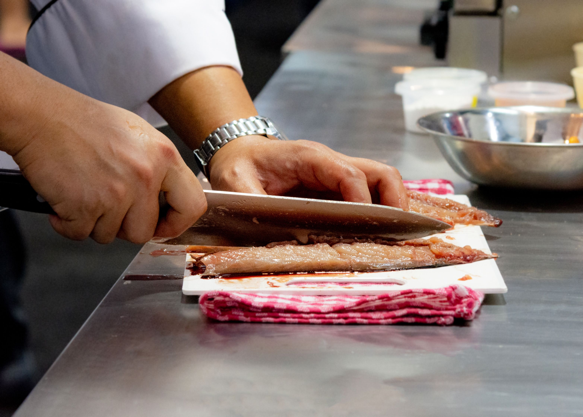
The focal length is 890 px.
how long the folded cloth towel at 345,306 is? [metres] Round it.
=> 0.19
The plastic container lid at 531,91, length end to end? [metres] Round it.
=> 0.11
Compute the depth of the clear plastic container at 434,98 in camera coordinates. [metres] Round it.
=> 1.07
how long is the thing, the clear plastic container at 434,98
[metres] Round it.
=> 0.09
